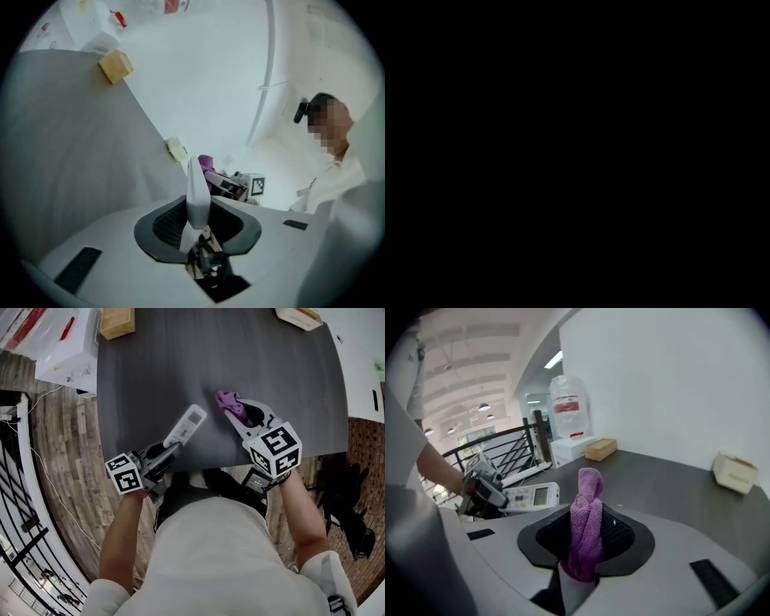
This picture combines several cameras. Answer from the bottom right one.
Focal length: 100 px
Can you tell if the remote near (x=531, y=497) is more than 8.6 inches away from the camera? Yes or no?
No
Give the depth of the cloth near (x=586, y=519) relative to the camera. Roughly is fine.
9 centimetres
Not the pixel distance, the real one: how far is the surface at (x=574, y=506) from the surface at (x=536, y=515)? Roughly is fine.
4 centimetres
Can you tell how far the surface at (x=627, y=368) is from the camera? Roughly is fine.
38 centimetres
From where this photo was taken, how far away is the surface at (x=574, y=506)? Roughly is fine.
9 centimetres
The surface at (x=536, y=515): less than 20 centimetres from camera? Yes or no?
Yes
